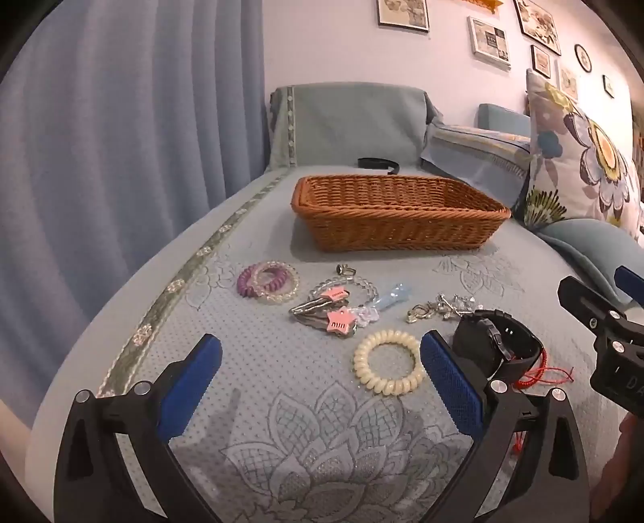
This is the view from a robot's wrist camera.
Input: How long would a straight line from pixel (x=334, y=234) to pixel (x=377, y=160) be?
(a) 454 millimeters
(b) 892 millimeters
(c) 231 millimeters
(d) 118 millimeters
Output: (b) 892 millimeters
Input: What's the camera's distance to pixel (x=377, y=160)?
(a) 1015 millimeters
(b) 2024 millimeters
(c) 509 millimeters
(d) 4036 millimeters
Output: (a) 1015 millimeters
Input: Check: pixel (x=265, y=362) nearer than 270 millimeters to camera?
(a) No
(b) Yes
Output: (b) Yes
